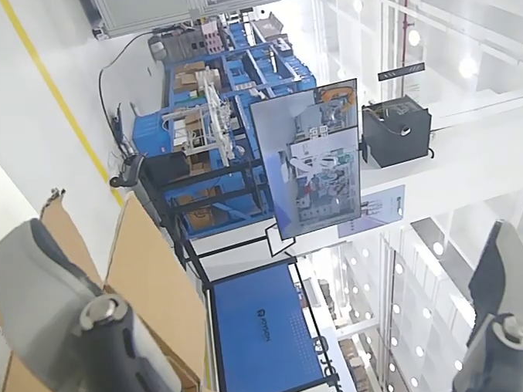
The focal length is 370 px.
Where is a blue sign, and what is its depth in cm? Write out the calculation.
Position in the image: (267, 345)
Edge pixels: (219, 346), (305, 320)
Apparent span = sqrt((305 - 219)^2 + (346 - 320)^2) = 90 px
True span: about 76.5 cm
Depth = focal length * true span / apparent span = 370 * 76.5 / 90 = 314.5 cm
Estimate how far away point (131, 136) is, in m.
2.89
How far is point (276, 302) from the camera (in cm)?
333.6
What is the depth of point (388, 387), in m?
7.33
